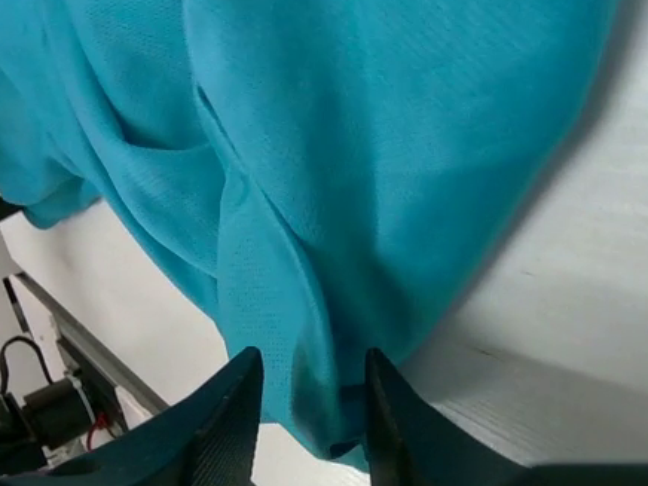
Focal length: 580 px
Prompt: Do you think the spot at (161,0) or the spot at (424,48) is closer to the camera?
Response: spot at (424,48)

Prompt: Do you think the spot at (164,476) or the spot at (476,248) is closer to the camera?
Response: spot at (164,476)

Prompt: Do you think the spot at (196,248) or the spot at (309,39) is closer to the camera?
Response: spot at (309,39)

